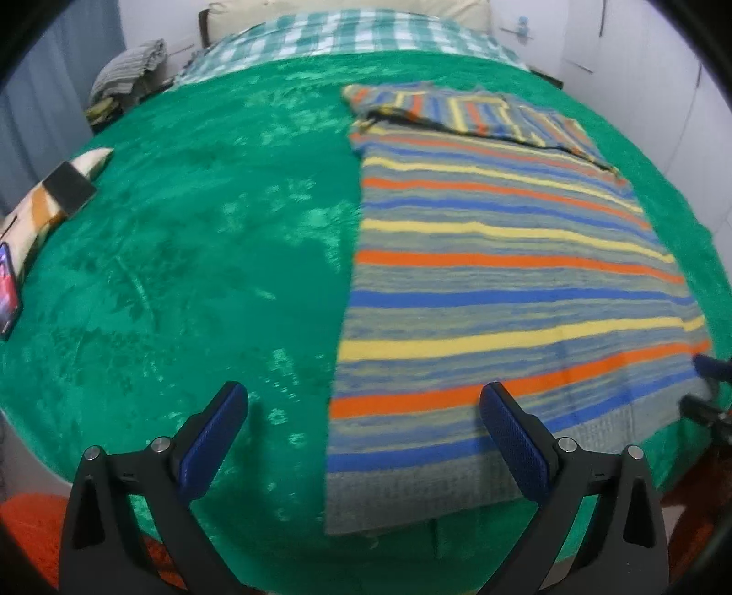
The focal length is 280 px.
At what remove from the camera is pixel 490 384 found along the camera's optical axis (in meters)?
0.102

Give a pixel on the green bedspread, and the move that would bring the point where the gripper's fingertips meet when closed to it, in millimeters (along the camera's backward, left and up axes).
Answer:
(206, 256), offset (-48, 112, 69)

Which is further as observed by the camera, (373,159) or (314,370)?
(373,159)

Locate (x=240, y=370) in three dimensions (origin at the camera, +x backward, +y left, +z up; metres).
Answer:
(-0.137, 0.064, -0.035)

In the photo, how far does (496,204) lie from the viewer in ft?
0.623

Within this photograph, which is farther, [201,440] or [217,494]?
[217,494]

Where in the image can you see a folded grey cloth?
[128,73]

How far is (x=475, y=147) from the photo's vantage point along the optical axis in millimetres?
243

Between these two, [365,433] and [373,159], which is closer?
[365,433]

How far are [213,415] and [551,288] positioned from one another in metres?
0.189

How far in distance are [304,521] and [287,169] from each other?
25.6cm

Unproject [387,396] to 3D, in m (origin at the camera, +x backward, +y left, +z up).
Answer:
(-0.125, -0.011, -0.042)

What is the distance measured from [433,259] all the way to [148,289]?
0.199 m

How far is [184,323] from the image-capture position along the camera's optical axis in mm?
151

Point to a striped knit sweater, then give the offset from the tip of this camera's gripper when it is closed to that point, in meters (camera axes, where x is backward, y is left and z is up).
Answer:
(494, 293), offset (-0.020, -0.076, 0.041)

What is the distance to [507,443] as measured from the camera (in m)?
0.079

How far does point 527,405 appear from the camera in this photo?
0.117m

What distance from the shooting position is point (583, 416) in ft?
0.365

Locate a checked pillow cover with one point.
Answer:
(347, 41)

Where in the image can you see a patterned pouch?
[40,210]

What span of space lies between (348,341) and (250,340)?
0.055m

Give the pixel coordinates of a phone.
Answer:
[6,293]

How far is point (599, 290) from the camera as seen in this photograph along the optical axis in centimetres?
14.5
